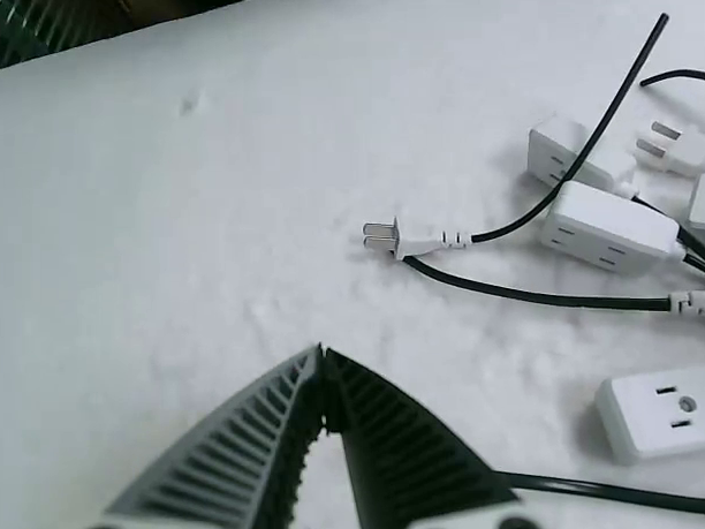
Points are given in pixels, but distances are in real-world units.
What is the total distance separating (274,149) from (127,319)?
0.117 m

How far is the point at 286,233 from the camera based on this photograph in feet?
0.852

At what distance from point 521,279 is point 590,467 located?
7.6cm

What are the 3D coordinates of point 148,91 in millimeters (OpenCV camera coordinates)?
(-130, -110, 330)

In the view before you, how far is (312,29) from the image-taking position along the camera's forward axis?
0.324 meters

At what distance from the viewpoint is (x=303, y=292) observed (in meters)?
0.242

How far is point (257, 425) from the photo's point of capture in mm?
99

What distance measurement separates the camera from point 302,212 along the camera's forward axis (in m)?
0.264

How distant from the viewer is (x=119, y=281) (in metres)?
0.266

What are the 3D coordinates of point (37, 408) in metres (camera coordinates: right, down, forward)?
(-0.145, 0.066, 0.240)

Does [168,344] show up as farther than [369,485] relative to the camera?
Yes

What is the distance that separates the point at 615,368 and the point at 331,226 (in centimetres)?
13.6

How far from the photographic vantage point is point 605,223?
20.5cm

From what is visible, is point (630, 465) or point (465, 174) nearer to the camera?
point (630, 465)

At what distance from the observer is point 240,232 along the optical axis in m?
0.266

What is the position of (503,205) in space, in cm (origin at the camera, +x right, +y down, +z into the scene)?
(7.0, -2.7, 24.3)

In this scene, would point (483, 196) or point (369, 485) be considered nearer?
point (369, 485)

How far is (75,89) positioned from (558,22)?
0.999 feet

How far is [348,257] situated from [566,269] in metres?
0.095

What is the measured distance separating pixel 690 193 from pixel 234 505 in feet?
0.750

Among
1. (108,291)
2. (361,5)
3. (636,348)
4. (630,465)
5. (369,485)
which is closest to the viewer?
(369,485)

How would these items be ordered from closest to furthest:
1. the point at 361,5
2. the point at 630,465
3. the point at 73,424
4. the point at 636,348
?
the point at 630,465
the point at 636,348
the point at 73,424
the point at 361,5

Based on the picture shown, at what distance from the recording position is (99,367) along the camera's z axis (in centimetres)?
24.4
